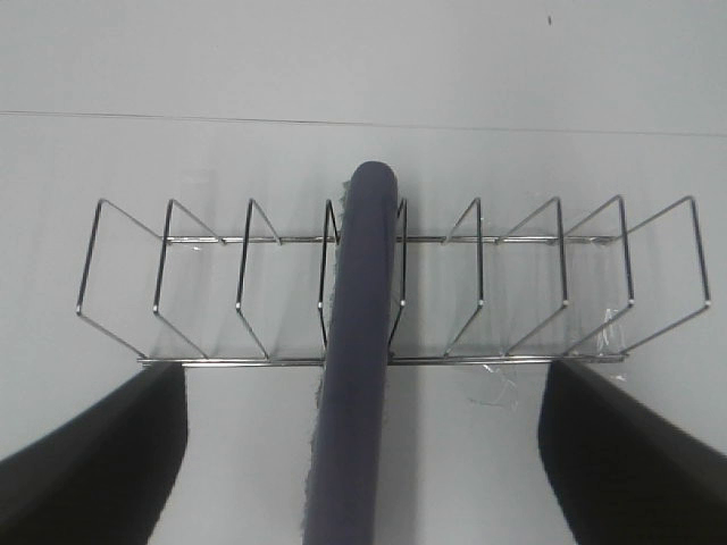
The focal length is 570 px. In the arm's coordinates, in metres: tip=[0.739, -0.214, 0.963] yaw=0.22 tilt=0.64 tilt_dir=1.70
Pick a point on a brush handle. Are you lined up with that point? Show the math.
Brush handle: at (342, 479)
Going straight down, the gripper lands at: (336, 405)
Gap right in the image: about 0.002 m
Gap up in the image: about -0.028 m
Image right, in the arm's axes = (cos(yaw), sin(yaw)) = (cos(0.22), sin(0.22)) = (0.976, 0.218)
Image up, in the arm's axes = (-sin(yaw), cos(yaw)) = (-0.218, 0.976)
Move = gap right * image right + gap up * image up = 0.002 * (0.976, 0.218) + (-0.028) * (-0.218, 0.976) = (0.008, -0.027) m
Target = tip + move = (0.739, -0.214) + (0.008, -0.027) = (0.747, -0.241) m
Distance to move = sqrt(0.008^2 + (-0.027)^2) = 0.028 m
Lined up (within 0.02 m)? 0.028 >= 0.02, so no
